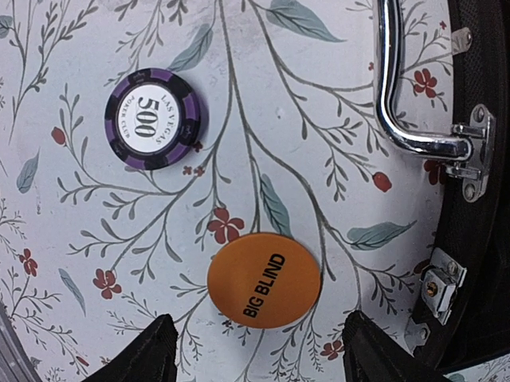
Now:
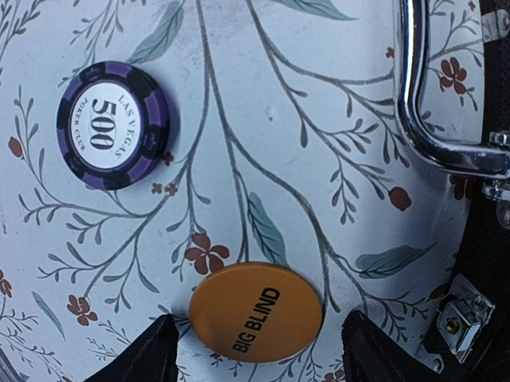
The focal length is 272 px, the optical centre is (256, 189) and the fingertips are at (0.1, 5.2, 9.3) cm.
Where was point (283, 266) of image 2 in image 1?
[287, 236]
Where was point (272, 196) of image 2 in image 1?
[280, 177]
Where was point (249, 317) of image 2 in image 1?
[259, 281]
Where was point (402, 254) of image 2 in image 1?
[387, 229]
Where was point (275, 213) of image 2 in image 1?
[282, 191]
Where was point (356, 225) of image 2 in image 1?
[347, 202]
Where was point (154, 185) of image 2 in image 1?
[185, 167]
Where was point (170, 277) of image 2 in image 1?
[193, 247]
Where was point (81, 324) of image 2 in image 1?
[104, 297]
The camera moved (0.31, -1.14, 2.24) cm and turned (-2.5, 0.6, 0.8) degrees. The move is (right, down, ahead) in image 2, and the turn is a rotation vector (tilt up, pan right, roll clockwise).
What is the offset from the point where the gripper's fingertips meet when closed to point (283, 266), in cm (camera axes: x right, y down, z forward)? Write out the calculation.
Match in image 1: (287, 236)
Lens distortion: small
Without the rotation = (287, 236) rotated by (2.5, -0.6, -0.8) degrees = (284, 223)
Disparity in y = 223 - 266 = -43 px
Pixels from centre = 223 - 189 = 34 px
Depth = (focal length * move down - pixels from centre * move ahead) / disparity = (272 * (-1.14) - 34 * 2.24) / (-43) = (-310.08 - 76.16) / (-43) = -386.24 / (-43) = 9.0 cm
Right of the camera = (x - centre x) * depth / focal length = (283 - 256) * 9.0 / 272 = 0.9 cm
Down from the camera = (y - centre y) * depth / focal length = (266 - 189) * 9.0 / 272 = 2.5 cm
From the fingertips = (right, down, depth) - fingertips = (0.9, 2.5, 9.0) - (0.1, 5.2, 9.3) = (0.8, -2.7, -0.3) cm
Is that point where the fingertips would close? no
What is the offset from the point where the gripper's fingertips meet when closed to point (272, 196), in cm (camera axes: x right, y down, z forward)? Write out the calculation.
Match in image 1: (280, 177)
Lens distortion: small
Without the rotation = (280, 177) rotated by (2.5, -0.6, -0.8) degrees = (277, 165)
Disparity in y = 165 - 196 = -31 px
Pixels from centre = 165 - 189 = -24 px
Depth = (focal length * move down - pixels from centre * move ahead) / disparity = (272 * (-1.14) - (-24) * 2.24) / (-31) = (-310.08 - (-53.76)) / (-31) = -256.32 / (-31) = 8.3 cm
Right of the camera = (x - centre x) * depth / focal length = (272 - 256) * 8.3 / 272 = 0.5 cm
Down from the camera = (y - centre y) * depth / focal length = (196 - 189) * 8.3 / 272 = 0.2 cm
From the fingertips = (right, down, depth) - fingertips = (0.5, 0.2, 8.3) - (0.1, 5.2, 9.3) = (0.4, -5.0, -1.0) cm
Is that point where the fingertips would close? no
